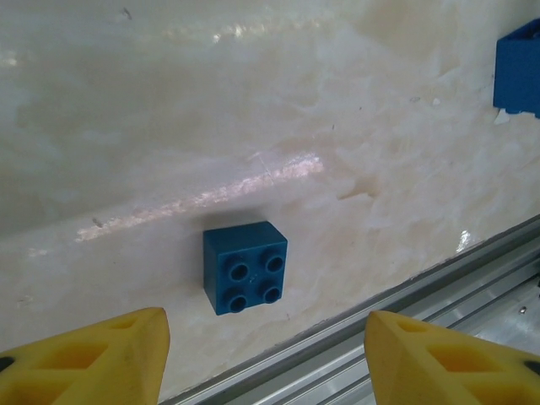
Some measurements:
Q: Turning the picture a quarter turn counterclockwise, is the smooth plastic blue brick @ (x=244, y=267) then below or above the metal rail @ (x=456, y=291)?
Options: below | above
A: below
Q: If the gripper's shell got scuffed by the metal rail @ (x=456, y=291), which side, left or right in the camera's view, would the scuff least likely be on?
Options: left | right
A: left
